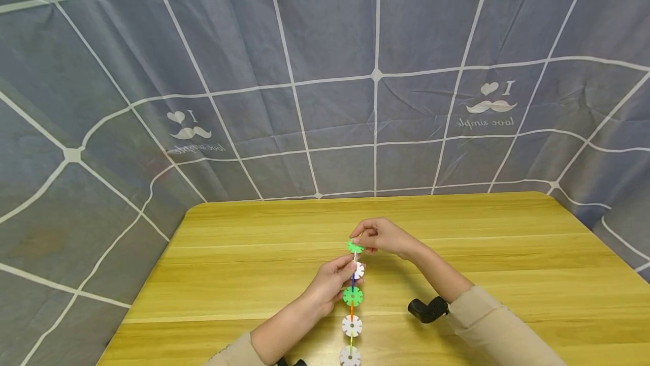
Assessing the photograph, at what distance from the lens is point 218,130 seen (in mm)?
503

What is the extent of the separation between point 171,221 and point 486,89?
2.515 ft

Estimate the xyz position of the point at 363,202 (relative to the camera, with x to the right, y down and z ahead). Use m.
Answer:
(0.098, 0.062, 0.655)

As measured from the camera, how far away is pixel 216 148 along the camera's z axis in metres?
0.538

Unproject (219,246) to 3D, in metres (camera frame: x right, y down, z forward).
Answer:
(-0.255, 0.168, 0.562)

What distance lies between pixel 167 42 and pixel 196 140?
0.690ft

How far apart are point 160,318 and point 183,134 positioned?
39.8 centimetres

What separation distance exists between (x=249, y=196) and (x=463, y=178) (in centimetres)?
57.3

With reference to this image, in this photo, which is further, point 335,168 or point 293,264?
point 335,168

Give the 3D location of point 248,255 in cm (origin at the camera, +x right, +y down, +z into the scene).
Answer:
(-18.0, 18.4, 54.1)

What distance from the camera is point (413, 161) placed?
58.5 cm

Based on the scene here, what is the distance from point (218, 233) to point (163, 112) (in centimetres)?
32.3

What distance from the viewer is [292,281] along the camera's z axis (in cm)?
49.2

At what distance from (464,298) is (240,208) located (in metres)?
0.548

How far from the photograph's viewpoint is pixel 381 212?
622mm

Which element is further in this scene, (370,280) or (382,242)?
(370,280)

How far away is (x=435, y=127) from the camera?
524mm

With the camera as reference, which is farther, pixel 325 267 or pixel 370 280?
pixel 370 280

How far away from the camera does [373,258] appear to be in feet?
1.685

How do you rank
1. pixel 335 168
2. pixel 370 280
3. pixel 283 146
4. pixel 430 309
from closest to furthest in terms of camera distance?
pixel 430 309 → pixel 370 280 → pixel 283 146 → pixel 335 168

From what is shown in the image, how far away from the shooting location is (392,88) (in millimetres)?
459

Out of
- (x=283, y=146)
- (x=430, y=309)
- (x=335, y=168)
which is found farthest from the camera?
(x=335, y=168)

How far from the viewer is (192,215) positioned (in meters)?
0.640
